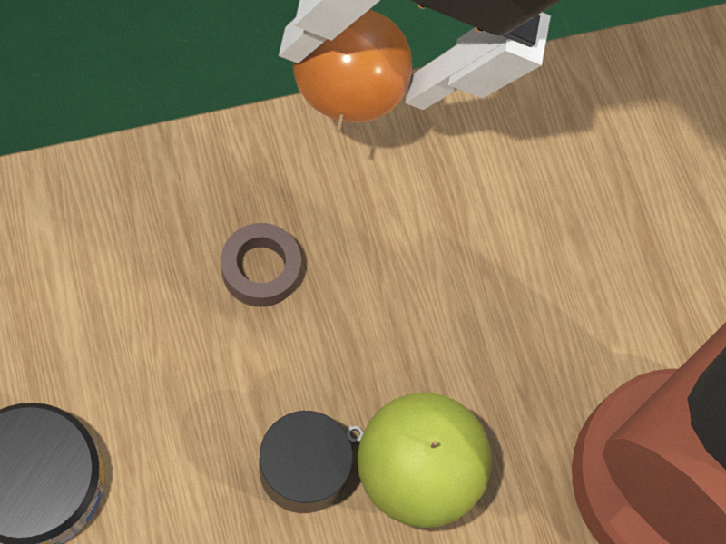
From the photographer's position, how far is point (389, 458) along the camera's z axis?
27.76 inches

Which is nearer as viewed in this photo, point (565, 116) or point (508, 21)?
point (508, 21)

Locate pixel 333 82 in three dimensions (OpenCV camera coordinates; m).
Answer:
(-0.017, -0.112, 0.717)

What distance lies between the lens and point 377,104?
2.390ft

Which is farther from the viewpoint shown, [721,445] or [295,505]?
[295,505]

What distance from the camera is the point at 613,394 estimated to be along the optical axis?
76.7 cm

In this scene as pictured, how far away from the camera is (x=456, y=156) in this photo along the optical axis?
85.1cm

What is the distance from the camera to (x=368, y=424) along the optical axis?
0.73 meters

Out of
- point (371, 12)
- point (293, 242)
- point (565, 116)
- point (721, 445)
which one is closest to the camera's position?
point (721, 445)

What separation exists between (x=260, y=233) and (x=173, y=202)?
0.07m

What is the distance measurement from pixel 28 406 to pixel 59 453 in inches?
1.38

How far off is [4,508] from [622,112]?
0.50 meters

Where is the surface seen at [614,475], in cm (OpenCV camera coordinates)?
(14.3, 11.6, 69.6)

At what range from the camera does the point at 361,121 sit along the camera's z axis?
29.38 inches

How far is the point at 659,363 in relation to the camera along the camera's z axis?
2.661ft

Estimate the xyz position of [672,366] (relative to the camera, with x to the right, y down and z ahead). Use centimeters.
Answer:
(20.5, 6.3, 81.1)

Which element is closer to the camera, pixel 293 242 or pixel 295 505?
pixel 295 505

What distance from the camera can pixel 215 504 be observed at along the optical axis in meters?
0.76

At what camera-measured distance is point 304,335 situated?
79.7 centimetres

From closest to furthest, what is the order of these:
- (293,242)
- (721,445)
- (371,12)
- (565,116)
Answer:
(721,445) < (371,12) < (293,242) < (565,116)

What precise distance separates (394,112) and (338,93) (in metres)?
0.14

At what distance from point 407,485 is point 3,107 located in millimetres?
976

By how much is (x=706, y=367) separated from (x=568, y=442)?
0.15 m
